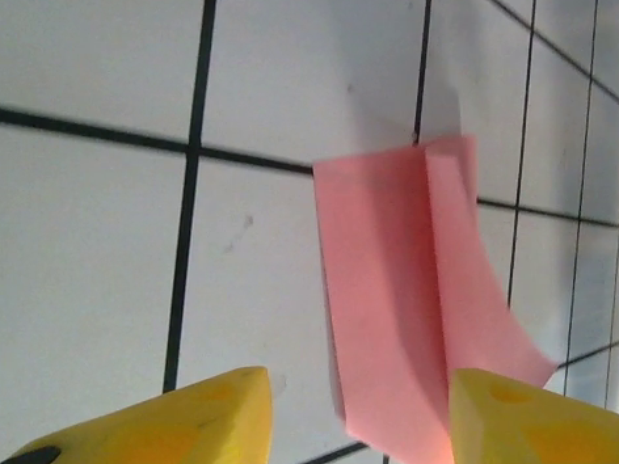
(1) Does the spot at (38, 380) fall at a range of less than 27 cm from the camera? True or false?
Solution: true
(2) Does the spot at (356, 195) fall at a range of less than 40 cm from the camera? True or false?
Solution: true
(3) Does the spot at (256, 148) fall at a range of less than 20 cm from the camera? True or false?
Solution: true
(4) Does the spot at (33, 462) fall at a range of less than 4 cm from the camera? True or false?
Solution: false
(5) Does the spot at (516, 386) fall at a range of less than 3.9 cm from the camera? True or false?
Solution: false
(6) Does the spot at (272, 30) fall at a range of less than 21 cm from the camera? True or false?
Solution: true
